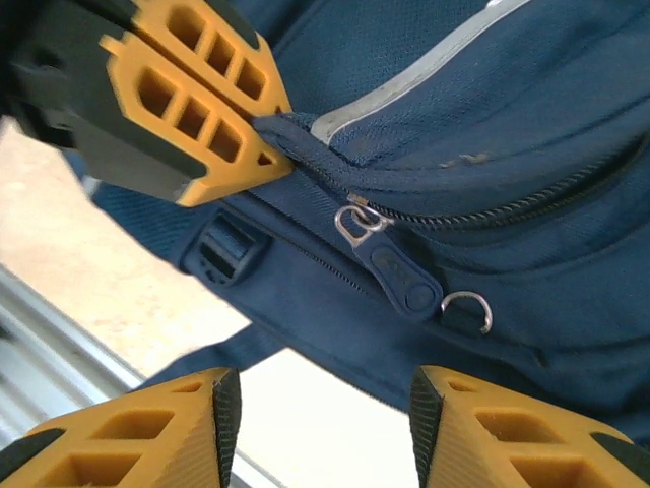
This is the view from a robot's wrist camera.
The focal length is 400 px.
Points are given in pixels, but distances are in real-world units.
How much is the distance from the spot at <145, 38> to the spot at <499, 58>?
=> 8.8 centimeters
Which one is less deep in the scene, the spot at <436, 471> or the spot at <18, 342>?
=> the spot at <436, 471>
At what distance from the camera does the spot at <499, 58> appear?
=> 9.2 centimeters
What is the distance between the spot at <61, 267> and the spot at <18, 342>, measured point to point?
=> 6.6 centimeters
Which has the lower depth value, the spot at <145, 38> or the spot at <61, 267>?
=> the spot at <145, 38>
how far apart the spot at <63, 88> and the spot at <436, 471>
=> 11.5 centimeters
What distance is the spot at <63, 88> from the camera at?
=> 9.0 centimeters
